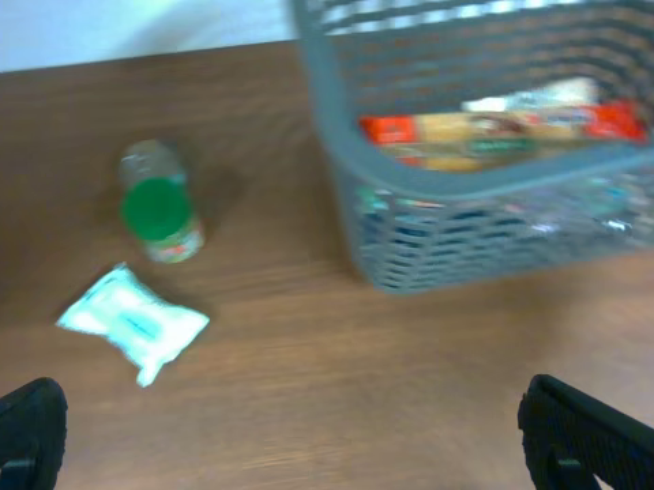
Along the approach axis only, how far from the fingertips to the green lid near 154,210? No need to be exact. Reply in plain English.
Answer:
The fingertips would come level with the green lid near 154,210 after a forward move of 35cm.
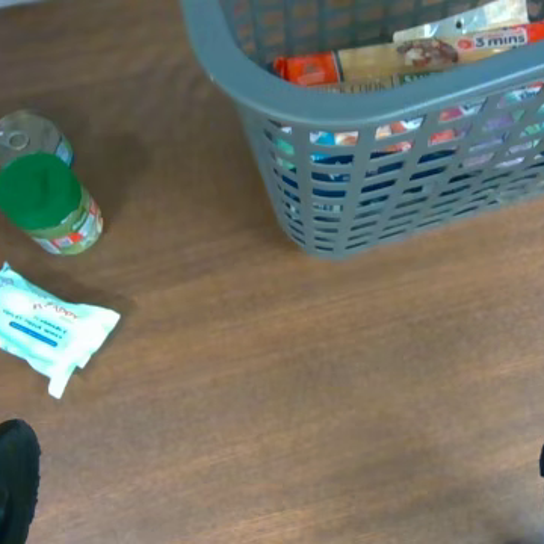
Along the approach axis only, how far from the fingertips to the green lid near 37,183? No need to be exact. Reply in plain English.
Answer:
The fingertips would come level with the green lid near 37,183 after a forward move of 34cm.
